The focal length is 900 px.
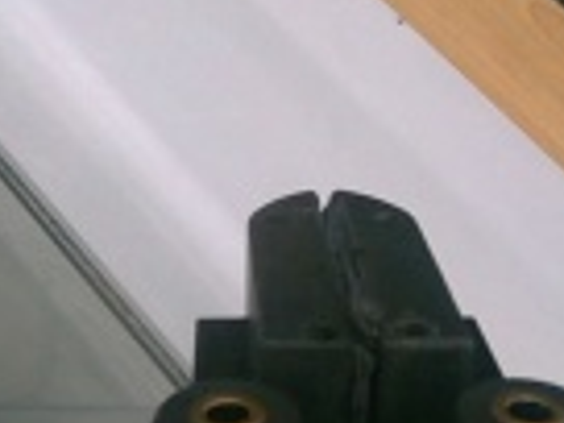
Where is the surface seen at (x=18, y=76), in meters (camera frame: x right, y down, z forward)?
(-0.079, -0.040, 0.266)

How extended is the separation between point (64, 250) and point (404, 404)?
0.568 feet

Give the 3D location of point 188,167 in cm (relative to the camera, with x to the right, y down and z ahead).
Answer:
(-2.8, -1.3, 26.5)

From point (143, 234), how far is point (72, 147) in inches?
1.36

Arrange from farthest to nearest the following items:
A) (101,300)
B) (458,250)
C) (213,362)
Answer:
(458,250) > (101,300) > (213,362)

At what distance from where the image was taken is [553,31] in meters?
0.383

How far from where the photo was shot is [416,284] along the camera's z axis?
3.54 inches

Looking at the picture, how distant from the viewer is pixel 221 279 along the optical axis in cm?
24.8

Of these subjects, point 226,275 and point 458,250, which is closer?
point 226,275

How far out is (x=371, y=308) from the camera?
8.5 cm

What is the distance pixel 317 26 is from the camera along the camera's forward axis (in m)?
0.314

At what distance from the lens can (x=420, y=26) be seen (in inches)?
14.22

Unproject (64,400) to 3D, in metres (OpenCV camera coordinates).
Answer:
(-0.053, 0.046, 0.216)

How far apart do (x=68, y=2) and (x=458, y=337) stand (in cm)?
23.8

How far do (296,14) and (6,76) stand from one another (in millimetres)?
104

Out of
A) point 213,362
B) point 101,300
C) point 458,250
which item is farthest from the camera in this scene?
point 458,250

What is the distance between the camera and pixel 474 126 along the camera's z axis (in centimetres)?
30.8

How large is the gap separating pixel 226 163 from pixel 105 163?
0.118 ft

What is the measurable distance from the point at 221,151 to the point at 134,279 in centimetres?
5.3

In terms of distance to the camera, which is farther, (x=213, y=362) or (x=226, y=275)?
(x=226, y=275)

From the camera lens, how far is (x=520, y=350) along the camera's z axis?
0.859 ft

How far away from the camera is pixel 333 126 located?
0.290 metres
